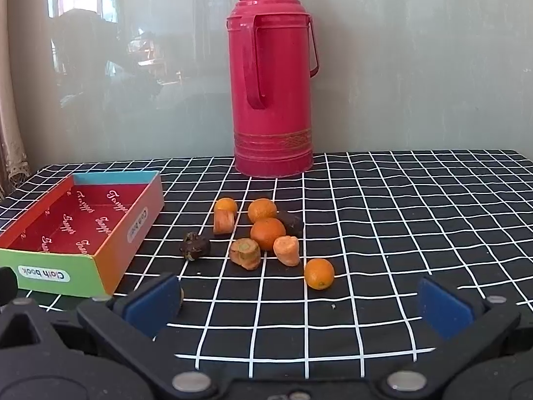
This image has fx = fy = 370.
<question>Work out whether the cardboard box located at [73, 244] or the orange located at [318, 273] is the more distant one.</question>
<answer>The cardboard box</answer>
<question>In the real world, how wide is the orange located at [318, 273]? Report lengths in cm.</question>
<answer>3.0 cm</answer>
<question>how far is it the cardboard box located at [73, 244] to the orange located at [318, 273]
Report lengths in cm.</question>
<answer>33.5 cm</answer>
